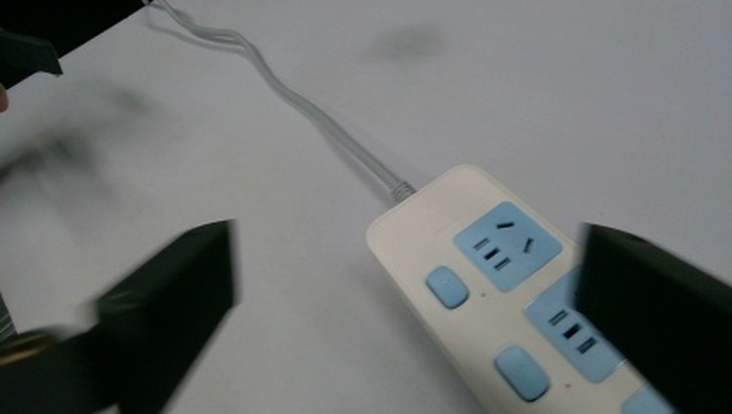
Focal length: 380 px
Prompt: The strip at 508,285 nearer to the lens than pixel 195,349? Answer yes or no.
Response: no

Prompt: Pixel 194,18 vs pixel 617,361: is the first one nearer the camera? Answer yes or no.
Response: no

Prompt: Can you tell how far pixel 515,347 is from the camera? Round it. Say it as you would aloud.
Response: fourteen centimetres

Prompt: what is distance of pixel 534,263 to the camera
Round it. Say it as you would aloud.
Response: sixteen centimetres

